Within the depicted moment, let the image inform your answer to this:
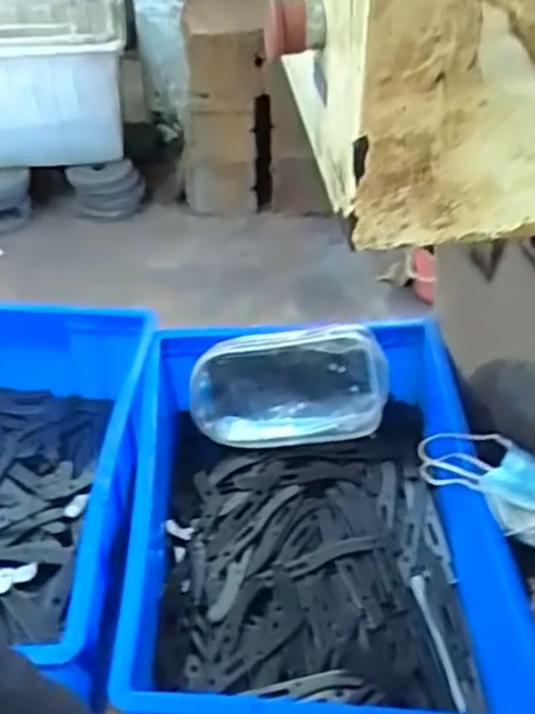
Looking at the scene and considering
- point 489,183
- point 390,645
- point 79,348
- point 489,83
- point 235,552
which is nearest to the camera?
point 489,83

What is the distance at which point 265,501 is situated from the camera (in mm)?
713

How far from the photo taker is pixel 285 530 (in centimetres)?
69.6

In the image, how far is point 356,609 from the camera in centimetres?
63.5

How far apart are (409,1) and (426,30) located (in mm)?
15

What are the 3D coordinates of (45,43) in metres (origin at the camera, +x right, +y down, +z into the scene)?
(-0.561, -0.792, 1.882)

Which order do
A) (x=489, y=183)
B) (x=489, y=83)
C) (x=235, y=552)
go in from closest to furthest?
(x=489, y=83) → (x=489, y=183) → (x=235, y=552)

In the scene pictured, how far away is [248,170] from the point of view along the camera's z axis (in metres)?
2.199

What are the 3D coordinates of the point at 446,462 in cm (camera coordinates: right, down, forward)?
(15.5, 9.1, 63.2)

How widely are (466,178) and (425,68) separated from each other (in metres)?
0.068

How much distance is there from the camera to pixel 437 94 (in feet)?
1.159

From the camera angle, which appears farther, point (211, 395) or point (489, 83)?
point (211, 395)

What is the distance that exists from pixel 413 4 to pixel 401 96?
0.043 metres

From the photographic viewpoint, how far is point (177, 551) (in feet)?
2.231

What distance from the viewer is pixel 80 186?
7.187ft

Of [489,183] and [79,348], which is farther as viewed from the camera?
[79,348]

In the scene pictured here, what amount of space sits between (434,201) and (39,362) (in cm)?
57.8

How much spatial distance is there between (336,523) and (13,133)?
1.772 m

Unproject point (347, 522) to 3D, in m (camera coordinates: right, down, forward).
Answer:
(0.077, 0.159, 0.701)

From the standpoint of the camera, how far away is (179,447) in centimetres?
83.0

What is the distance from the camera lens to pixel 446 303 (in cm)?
69.5

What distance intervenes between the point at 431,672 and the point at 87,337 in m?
0.492
